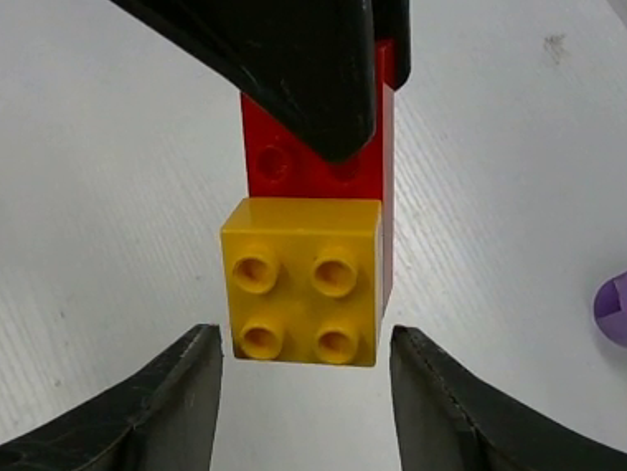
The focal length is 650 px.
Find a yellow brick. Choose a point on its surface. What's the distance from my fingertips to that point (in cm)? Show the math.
Where the fingertips would meet: pixel (303, 340), depth ≈ 14.9 cm
Yellow brick: pixel (302, 258), depth ≈ 12.8 cm
Ahead = object depth − fingertip depth = 12.8 − 14.9 = -2.1 cm
Right of the fingertips ≈ 0.0 cm
Down from the fingertips ≈ -1.9 cm
Straight-line distance = √(ahead² + right² + down²) = √((-2.1)² + 0.0² + (-1.9)²) = 2.8 cm
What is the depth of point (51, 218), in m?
0.35
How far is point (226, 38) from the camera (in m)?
0.12
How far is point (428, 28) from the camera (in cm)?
38.0
